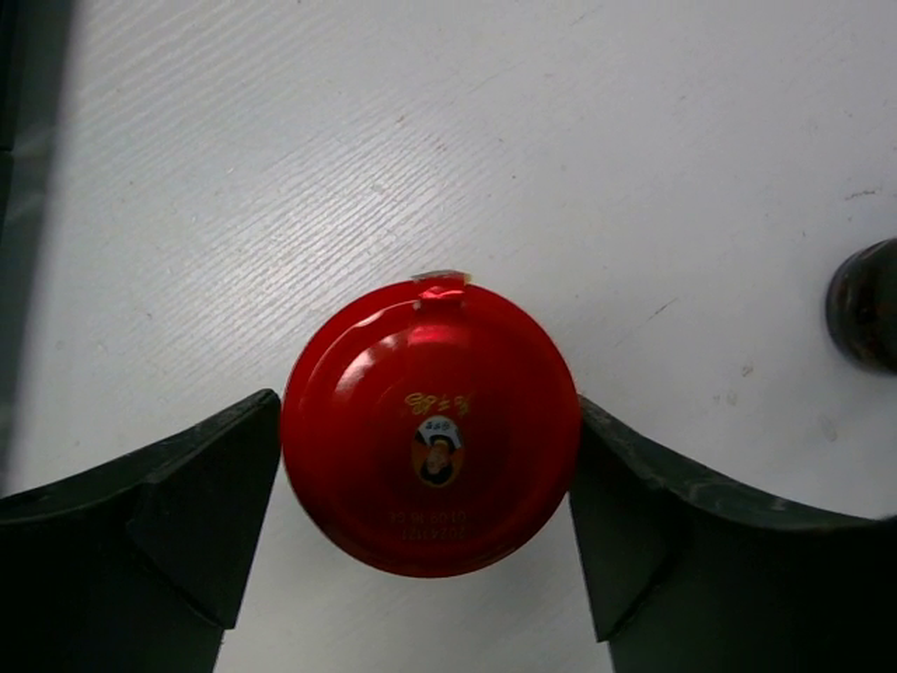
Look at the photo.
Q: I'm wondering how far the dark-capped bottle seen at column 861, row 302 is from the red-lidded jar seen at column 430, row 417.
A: 23.6 cm
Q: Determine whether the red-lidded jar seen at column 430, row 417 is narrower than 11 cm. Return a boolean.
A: true
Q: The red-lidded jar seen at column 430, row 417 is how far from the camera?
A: 11.2 cm
